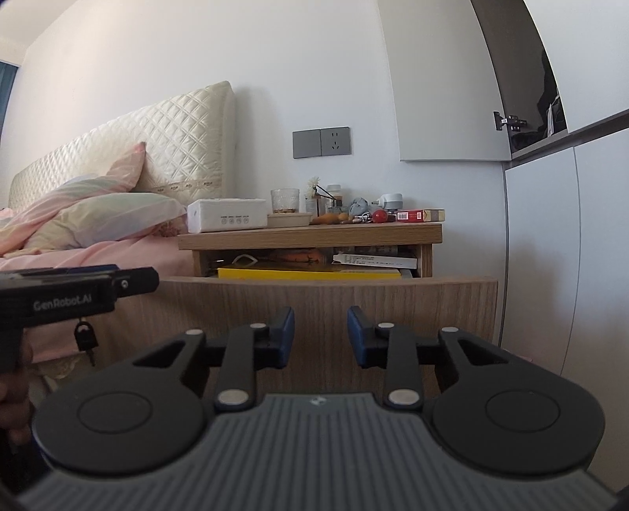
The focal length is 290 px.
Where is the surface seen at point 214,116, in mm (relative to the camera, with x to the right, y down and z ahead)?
(-318, -385, 788)

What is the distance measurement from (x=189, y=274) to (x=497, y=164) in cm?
88.8

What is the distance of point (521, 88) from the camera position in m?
0.672

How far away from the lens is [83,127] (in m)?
1.027

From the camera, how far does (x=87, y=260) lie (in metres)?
0.354

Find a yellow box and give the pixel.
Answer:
(307, 273)

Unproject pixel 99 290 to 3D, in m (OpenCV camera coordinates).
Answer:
(-0.115, 0.024, 0.119)

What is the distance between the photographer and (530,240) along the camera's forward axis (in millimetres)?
612

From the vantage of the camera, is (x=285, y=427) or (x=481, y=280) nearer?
(x=285, y=427)

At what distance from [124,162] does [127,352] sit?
2.581ft

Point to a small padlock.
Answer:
[85, 338]

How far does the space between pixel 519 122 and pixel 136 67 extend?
59.90 inches

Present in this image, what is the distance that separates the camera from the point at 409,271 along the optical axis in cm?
42.2

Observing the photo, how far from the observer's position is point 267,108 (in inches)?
34.02

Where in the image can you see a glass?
(285, 201)

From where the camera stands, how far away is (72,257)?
0.328 m

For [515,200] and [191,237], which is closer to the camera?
[191,237]

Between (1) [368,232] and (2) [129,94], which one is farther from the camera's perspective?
(2) [129,94]

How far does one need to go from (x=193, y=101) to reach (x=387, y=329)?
3.064ft

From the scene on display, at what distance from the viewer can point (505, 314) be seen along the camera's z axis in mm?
767
